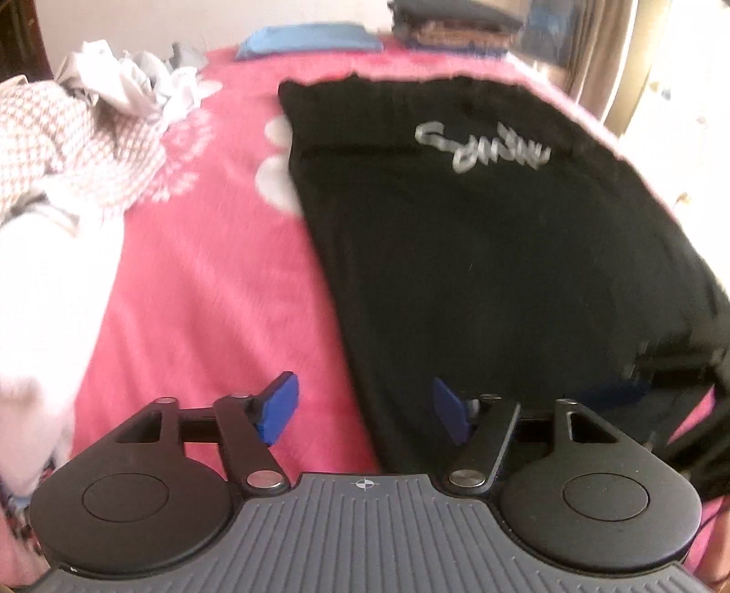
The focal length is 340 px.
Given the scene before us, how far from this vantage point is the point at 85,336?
0.626ft

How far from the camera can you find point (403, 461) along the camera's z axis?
0.594 feet

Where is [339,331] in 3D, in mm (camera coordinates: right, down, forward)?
(-17, 20, 223)

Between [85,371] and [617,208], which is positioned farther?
[617,208]

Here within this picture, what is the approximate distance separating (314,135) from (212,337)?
0.242 meters

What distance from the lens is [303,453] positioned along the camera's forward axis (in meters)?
0.181

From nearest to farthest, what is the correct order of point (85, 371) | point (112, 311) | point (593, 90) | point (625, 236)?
point (85, 371) < point (112, 311) < point (625, 236) < point (593, 90)

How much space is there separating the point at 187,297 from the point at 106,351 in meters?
0.079

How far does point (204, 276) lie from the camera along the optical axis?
239mm

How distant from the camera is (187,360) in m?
0.204

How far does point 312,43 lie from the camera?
1.773ft

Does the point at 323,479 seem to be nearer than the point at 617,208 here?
Yes

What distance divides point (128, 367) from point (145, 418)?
156mm

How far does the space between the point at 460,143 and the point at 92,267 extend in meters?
0.388

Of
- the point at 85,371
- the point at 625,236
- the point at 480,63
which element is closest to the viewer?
the point at 85,371

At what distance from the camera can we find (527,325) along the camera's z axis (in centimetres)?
23.3

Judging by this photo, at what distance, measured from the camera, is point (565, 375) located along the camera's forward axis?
0.696 ft

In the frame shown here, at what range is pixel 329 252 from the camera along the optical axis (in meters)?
0.254

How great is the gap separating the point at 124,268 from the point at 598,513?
323 millimetres

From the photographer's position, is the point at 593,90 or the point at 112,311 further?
the point at 593,90

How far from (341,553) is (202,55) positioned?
770 millimetres

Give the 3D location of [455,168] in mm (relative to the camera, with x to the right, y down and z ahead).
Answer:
(91, -136, 325)

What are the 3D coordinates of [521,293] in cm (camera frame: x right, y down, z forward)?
(12.1, -0.6, 24.8)
